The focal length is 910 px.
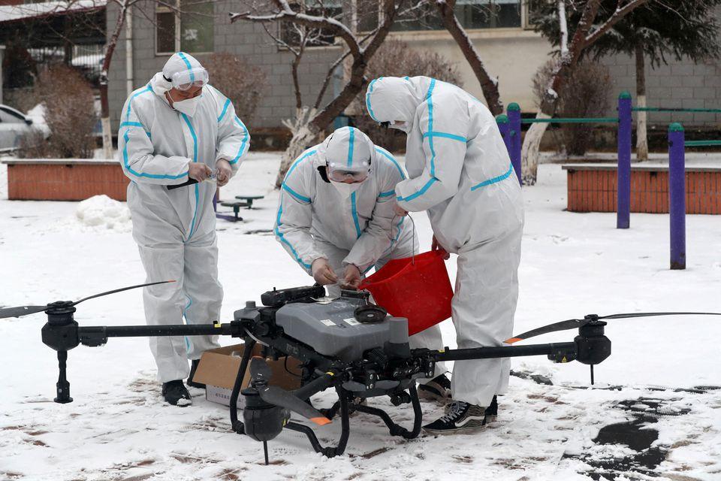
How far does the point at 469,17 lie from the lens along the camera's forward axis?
866 inches

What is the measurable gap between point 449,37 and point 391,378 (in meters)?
18.8

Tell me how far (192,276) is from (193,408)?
0.74 metres

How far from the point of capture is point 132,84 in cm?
2425

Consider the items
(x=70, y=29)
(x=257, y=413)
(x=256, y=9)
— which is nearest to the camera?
(x=257, y=413)

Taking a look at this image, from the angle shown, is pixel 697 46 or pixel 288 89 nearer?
pixel 697 46

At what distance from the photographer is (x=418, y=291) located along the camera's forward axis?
4094 mm

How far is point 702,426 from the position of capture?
3.98 meters

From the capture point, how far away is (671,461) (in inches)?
141

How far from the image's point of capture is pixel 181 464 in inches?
144

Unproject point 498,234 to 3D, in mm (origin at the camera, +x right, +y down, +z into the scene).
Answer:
(609, -25, 4035)

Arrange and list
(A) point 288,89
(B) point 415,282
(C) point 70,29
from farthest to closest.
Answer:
(C) point 70,29, (A) point 288,89, (B) point 415,282

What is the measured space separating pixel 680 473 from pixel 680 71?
18955 mm

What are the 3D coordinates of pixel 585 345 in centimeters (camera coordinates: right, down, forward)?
(92, 43, 374)

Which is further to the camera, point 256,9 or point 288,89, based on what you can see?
point 288,89

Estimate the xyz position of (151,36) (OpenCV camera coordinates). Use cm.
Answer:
(-551, -537, 2405)

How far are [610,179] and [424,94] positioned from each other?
7.91 m

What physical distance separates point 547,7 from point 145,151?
1452cm

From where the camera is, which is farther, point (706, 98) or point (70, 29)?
point (70, 29)

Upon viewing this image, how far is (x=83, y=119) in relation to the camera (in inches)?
718

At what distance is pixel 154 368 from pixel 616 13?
9.88 meters

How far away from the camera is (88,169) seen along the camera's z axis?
13445mm

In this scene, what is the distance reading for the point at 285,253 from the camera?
9070 mm
